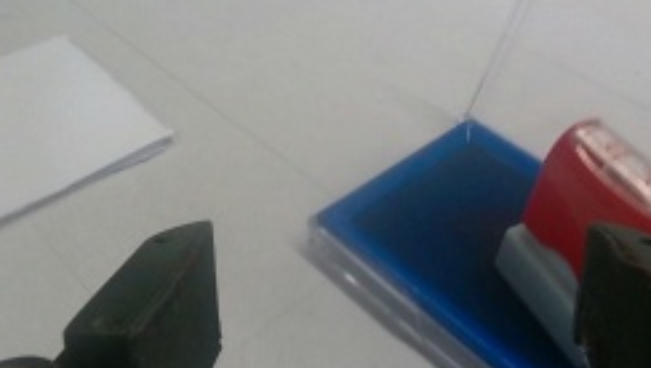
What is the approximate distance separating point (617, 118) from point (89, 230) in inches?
9.10

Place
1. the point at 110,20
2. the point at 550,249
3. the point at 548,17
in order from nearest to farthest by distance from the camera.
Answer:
the point at 550,249
the point at 548,17
the point at 110,20

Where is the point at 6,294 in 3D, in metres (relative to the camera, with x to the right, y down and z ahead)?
(-0.104, 0.037, 0.191)

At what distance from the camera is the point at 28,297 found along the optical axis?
190mm

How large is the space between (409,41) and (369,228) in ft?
0.504

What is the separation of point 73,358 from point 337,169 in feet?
0.579

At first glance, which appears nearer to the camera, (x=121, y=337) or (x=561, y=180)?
(x=121, y=337)

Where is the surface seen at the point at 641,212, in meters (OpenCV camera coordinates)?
(0.075, 0.007, 0.135)

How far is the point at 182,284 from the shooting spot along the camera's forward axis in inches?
3.23

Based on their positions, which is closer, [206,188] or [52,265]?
[52,265]

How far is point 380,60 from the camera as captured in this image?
300 millimetres

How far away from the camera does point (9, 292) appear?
19.2cm

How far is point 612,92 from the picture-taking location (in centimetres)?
27.7

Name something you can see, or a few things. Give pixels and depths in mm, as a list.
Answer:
- red stamp (604, 204): 143 mm
- blue tray (422, 212): 200 mm

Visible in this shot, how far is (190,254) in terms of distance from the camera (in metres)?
0.088

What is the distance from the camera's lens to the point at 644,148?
25.0 centimetres

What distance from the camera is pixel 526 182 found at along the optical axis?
213 millimetres

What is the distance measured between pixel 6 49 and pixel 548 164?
27.1cm
